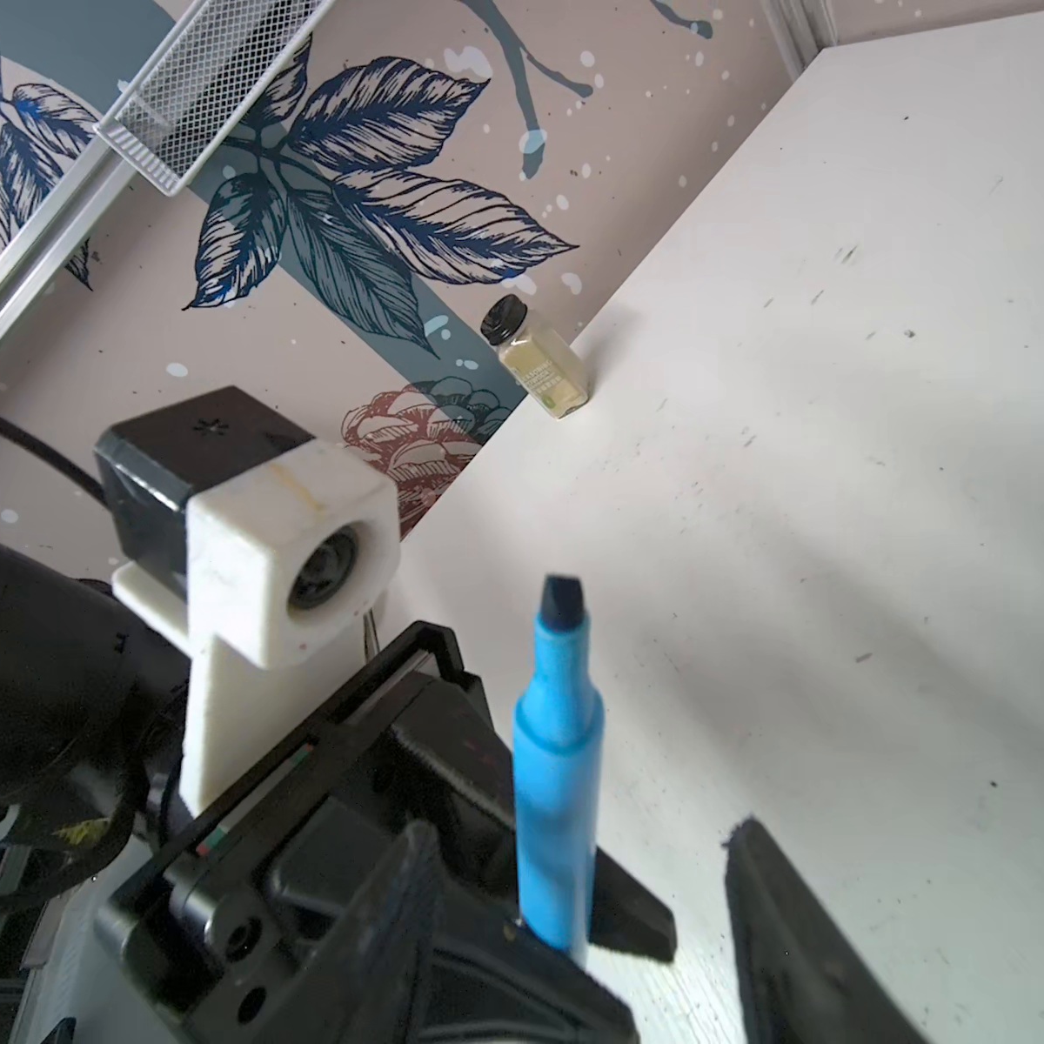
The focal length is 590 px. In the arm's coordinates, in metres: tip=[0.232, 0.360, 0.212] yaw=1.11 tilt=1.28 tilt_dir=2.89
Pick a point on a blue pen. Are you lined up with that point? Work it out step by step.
Blue pen: at (559, 708)
Going straight down, the gripper lands at: (577, 847)
Gap right in the image ≈ 0.011 m (as if seen from straight overhead; perspective puts the point's pixel left of the landing spot)
Gap up in the image ≈ 0.011 m
Image right, in the arm's axes = (cos(yaw), sin(yaw)) = (cos(1.11), sin(1.11)) = (0.445, 0.896)
Image up, in the arm's axes = (-sin(yaw), cos(yaw)) = (-0.896, 0.445)
Move = gap right * image right + gap up * image up = 0.011 * (0.445, 0.896) + 0.011 * (-0.896, 0.445) = (-0.005, 0.015) m
New position = tip + move = (0.232, 0.360) + (-0.005, 0.015) = (0.227, 0.375) m
Length of the move = sqrt((-0.005)^2 + 0.015^2) = 0.016 m
Lined up (within 0.02 m)? 0.016 < 0.02, so yes
